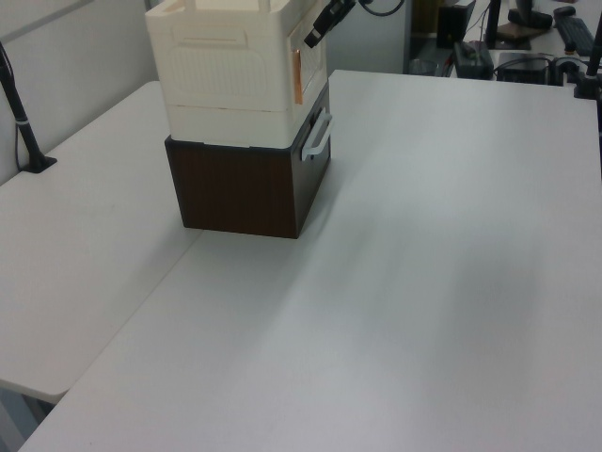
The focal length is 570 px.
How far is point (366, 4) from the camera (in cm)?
99.8
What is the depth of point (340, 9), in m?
0.997
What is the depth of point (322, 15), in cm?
99.4
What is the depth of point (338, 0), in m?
0.988
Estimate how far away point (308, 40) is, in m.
1.060
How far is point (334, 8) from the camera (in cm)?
98.3
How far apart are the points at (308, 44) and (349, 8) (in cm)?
10.0
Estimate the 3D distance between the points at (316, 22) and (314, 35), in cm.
3.8
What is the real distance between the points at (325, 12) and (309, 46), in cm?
9.6
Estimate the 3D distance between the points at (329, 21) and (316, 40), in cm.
7.2
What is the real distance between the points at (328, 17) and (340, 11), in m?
0.029
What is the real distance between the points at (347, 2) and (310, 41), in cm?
10.4
